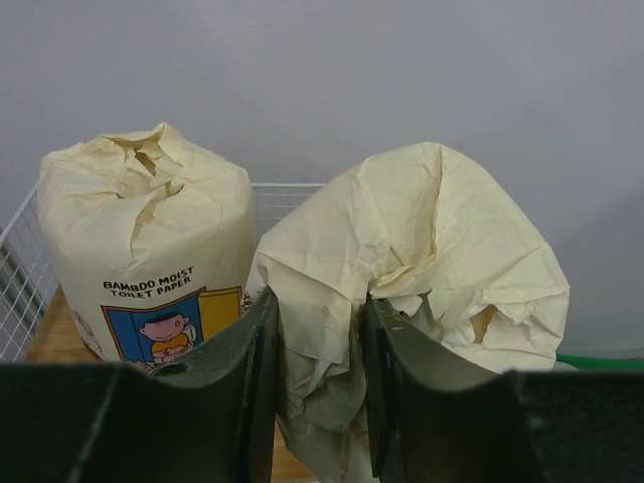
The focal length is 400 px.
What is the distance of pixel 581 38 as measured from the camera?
40.1cm

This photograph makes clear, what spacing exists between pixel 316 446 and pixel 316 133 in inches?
14.40

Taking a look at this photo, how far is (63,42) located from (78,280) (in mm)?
288

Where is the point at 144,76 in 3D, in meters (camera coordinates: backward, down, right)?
(-0.380, -0.162, -0.179)

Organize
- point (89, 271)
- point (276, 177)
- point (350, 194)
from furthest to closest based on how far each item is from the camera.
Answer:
point (276, 177), point (89, 271), point (350, 194)

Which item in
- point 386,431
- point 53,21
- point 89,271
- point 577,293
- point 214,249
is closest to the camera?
point 386,431

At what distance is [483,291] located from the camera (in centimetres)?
12.6

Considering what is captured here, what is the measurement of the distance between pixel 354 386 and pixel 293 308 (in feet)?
0.106

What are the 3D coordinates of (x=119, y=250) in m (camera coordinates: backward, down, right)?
(-0.173, 0.003, -0.092)

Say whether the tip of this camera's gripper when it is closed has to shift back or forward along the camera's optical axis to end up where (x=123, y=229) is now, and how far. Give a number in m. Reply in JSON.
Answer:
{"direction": "forward", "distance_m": 0.028}

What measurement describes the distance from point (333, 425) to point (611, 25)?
1.581 feet

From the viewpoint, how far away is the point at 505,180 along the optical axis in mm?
514

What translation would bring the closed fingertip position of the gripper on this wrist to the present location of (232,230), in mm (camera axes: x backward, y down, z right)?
(-59, -25, -48)

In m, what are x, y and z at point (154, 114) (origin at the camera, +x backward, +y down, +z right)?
(-0.407, -0.134, -0.180)

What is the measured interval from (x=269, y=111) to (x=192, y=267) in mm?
271

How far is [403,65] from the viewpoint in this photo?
402 mm

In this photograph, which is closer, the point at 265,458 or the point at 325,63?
the point at 265,458

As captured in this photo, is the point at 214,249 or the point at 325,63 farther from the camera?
the point at 325,63

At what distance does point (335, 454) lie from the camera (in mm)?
130

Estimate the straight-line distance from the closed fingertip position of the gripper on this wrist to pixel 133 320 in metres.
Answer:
0.109

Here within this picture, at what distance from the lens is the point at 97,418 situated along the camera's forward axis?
32mm

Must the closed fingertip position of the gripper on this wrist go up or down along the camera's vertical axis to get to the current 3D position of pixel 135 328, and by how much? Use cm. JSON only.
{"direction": "down", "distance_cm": 2.5}

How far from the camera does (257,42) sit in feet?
1.216

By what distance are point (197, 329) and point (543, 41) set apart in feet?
1.407

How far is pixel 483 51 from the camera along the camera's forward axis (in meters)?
0.401

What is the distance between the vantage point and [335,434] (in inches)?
5.12
